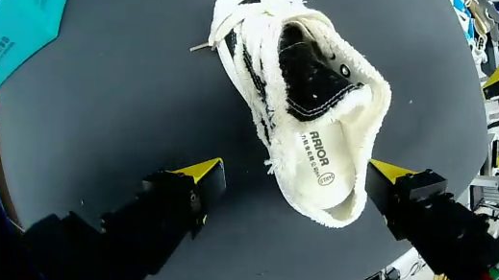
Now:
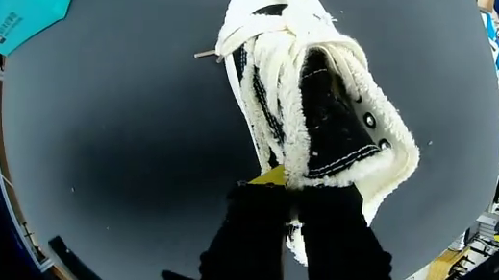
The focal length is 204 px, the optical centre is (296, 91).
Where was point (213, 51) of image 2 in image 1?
[207, 43]
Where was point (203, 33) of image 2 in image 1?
[194, 30]
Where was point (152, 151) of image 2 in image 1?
[160, 139]
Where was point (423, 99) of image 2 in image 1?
[396, 63]
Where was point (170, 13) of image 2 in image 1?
[163, 16]
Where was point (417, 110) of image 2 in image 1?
[392, 73]
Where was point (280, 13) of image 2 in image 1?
[259, 1]
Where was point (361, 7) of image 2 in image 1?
out of view
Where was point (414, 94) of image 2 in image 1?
[387, 60]
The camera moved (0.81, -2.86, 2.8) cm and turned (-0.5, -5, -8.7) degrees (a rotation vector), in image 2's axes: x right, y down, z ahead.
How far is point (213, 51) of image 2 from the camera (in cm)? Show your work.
In image 1: (207, 43)
Lens distortion: too large to triangulate
Depth by eye ≈ 17.4 cm
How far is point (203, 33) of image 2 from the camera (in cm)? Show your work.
In image 1: (194, 30)
Lens distortion: too large to triangulate
Depth by eye ≈ 17.4 cm
